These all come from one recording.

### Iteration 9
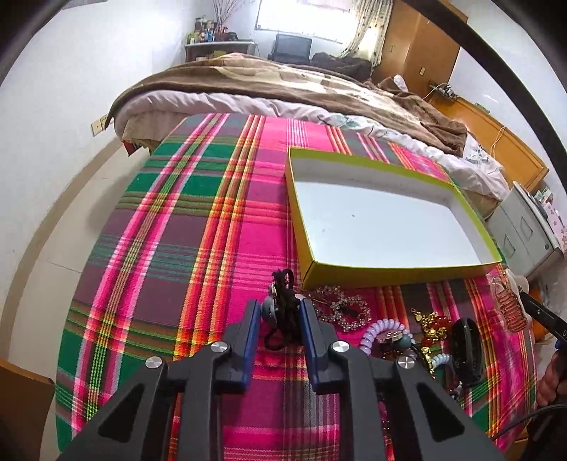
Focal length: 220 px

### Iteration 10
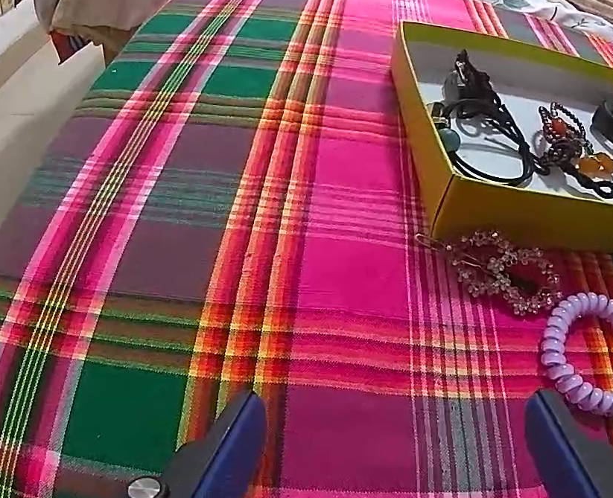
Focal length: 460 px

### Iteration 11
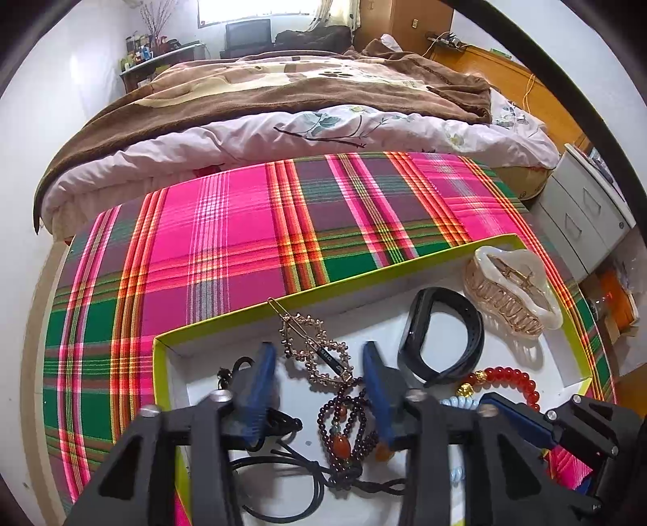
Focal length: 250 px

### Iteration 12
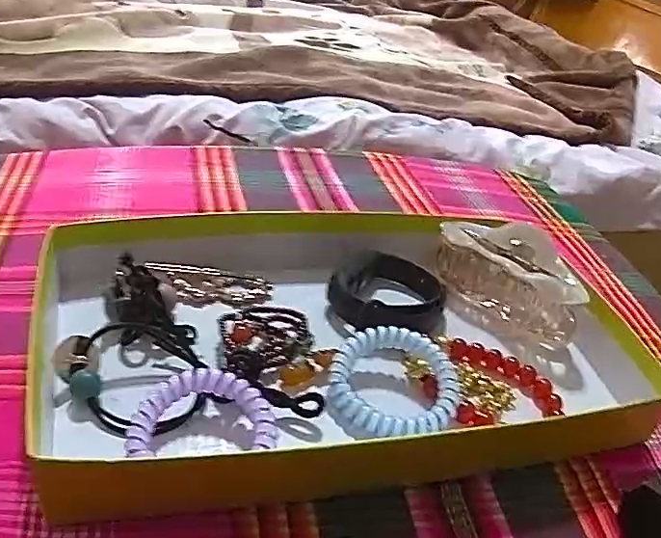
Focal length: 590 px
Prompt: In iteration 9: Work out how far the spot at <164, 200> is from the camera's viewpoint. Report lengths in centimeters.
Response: About 18.9 cm from the camera.

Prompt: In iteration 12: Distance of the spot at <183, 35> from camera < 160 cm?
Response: Yes.

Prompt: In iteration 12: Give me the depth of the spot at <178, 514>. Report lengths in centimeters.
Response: Close to 17.9 cm.

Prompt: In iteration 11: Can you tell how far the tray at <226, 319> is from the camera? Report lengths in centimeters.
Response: Estimated at 12.1 cm.

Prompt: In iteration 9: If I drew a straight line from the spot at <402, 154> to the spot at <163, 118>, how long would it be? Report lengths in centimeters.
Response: The distance is about 67.5 cm.

